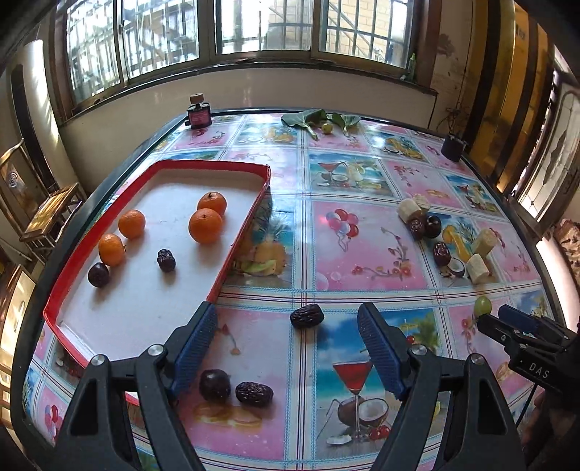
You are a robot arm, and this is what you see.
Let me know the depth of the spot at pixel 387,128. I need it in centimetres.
Roughly 47.7 centimeters from the viewpoint.
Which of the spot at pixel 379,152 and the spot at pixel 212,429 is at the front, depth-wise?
the spot at pixel 212,429
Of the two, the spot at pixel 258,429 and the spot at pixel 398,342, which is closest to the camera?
That's the spot at pixel 398,342.
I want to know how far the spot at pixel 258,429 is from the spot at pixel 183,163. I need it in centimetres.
approx 33.1 centimeters
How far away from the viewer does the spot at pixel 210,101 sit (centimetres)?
Its depth is about 100.4 centimeters.
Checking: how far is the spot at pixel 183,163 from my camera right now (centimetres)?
I'd say 29.0 centimeters.
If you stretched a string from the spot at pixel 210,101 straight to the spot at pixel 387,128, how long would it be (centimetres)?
Just about 100.0 centimeters.
